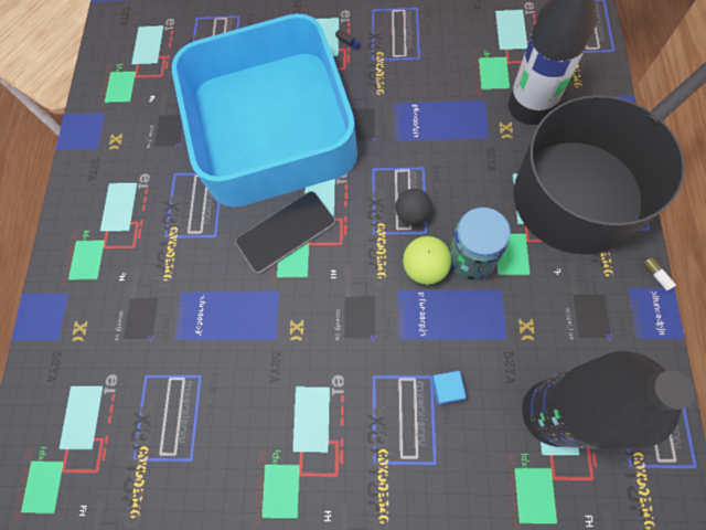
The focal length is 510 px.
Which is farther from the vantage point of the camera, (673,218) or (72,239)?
(673,218)

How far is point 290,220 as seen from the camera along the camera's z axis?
0.81 metres

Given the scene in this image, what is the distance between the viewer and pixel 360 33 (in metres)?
0.93

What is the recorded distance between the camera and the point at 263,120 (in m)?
0.88

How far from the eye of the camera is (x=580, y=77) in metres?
0.87

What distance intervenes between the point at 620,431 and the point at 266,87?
0.75 metres

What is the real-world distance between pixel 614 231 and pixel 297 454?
522 millimetres

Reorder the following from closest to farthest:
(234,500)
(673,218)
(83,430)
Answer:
(234,500) → (83,430) → (673,218)

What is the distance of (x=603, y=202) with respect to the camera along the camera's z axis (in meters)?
0.79

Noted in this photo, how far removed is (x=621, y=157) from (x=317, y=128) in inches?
19.32

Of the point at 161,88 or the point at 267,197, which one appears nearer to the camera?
the point at 267,197

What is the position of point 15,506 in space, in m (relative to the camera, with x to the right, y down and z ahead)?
(-0.463, 0.331, 0.704)

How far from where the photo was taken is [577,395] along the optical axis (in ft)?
1.62

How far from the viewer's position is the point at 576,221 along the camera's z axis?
0.68 metres

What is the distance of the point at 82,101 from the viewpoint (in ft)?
3.04

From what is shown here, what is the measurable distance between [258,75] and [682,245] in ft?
3.15

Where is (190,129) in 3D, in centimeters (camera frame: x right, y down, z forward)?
(-25.3, -21.0, 79.6)
